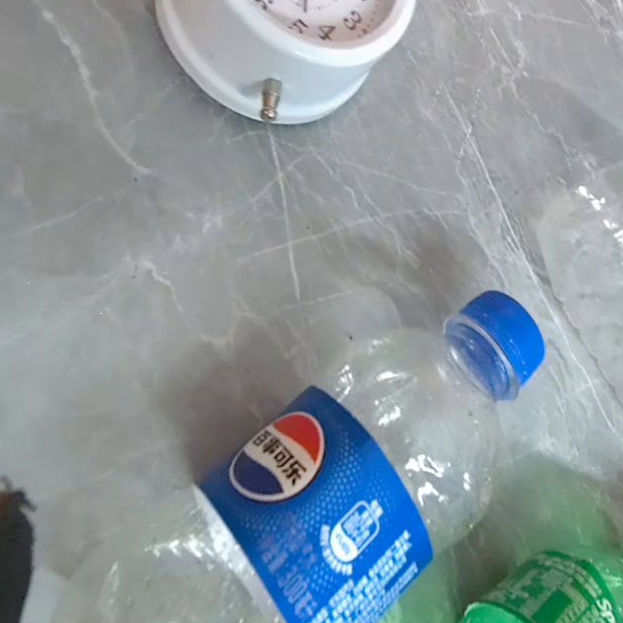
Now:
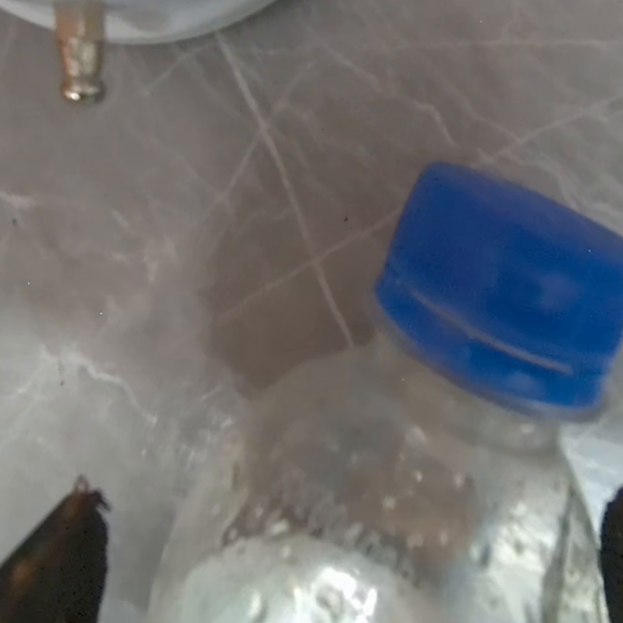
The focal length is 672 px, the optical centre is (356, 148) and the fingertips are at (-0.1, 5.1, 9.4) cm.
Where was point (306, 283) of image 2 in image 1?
[283, 254]
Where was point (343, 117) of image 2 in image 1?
[315, 182]
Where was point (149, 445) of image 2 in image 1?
[176, 326]
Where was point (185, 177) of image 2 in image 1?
[237, 186]
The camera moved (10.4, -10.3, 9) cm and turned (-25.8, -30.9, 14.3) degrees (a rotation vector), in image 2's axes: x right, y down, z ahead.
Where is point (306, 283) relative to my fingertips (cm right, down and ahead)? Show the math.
In image 1: (283, 254)
Lens distortion: small
With the camera's turn undone = (283, 254) rotated by (25.8, 30.9, -14.3) degrees = (663, -100)
Shift in y = -100 - 283 = -383 px
Pixels from centre = -100 - 148 = -248 px
Depth = (focal length * move down - pixels from centre * move ahead) / shift = (672 * (-10.3) - (-248) * 9) / (-383) = (-6921.6 - (-2232)) / (-383) = -4689.6 / (-383) = 12.2 cm
Right of the camera ~ -0.9 cm
Down from the camera ~ 2.3 cm
From the fingertips = (right, down, depth) - fingertips = (-0.9, 2.3, 12.2) - (-0.1, 5.1, 9.4) = (-0.8, -2.8, 2.8) cm
If I closed now, would that point be between the fingertips? no
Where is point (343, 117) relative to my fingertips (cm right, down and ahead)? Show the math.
In image 1: (315, 182)
Lens distortion: small
With the camera's turn undone = (315, 182) rotated by (25.8, 30.9, -14.3) degrees = (689, -201)
Shift in x = 689 - 343 = 346 px
Pixels from centre = 689 - 356 = 333 px
Depth = (focal length * move right - pixels from centre * move ahead) / shift = (672 * 10.4 - 333 * 9) / 346 = (6988.8 - 2997) / 346 = 3991.8 / 346 = 11.5 cm
Right of the camera = (x - centre x) * depth / focal length = (343 - 356) * 11.5 / 672 = -0.2 cm
Down from the camera = (y - centre y) * depth / focal length = (117 - 148) * 11.5 / 672 = -0.5 cm
From the fingertips = (right, down, depth) - fingertips = (-0.2, -0.5, 11.5) - (-0.1, 5.1, 9.4) = (-0.1, -5.6, 2.1) cm
If I closed now, would that point be between the fingertips? no
